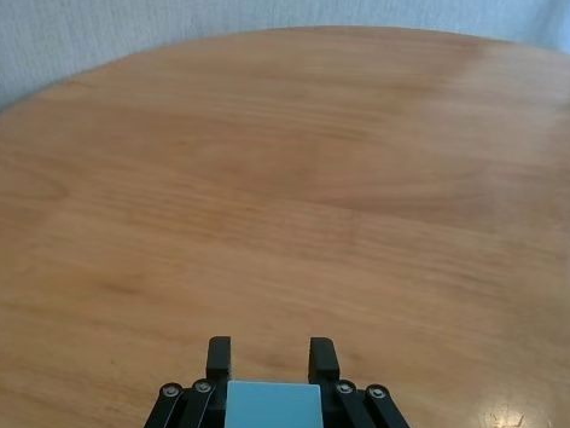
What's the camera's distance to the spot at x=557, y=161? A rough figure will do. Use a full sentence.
The camera is separated from the spot at x=557, y=161 by 32 cm.
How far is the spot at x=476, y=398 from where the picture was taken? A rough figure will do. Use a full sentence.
The picture puts the spot at x=476, y=398 at a depth of 18 cm.
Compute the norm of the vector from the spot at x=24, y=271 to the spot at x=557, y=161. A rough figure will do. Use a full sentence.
The straight-line distance between the spot at x=24, y=271 and the spot at x=557, y=161 is 32 cm.
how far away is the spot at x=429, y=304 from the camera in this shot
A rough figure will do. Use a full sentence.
The estimated depth of the spot at x=429, y=304 from the camera is 22 cm.
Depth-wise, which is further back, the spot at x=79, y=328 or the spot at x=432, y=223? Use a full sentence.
As for the spot at x=79, y=328 and the spot at x=432, y=223, the farther away is the spot at x=432, y=223.
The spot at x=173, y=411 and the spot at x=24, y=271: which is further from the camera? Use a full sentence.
As for the spot at x=173, y=411 and the spot at x=24, y=271, the farther away is the spot at x=24, y=271.
